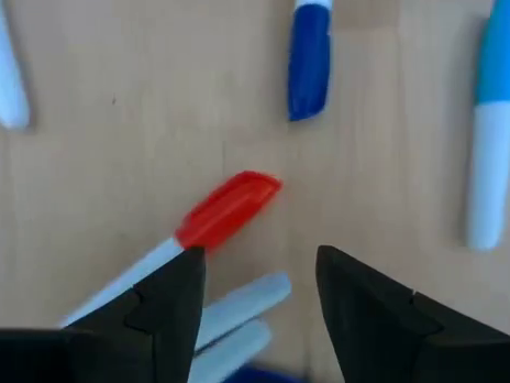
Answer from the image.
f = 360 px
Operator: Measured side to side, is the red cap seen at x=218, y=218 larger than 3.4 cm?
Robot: No
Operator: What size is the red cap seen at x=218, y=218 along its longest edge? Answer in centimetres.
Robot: 3.6 cm
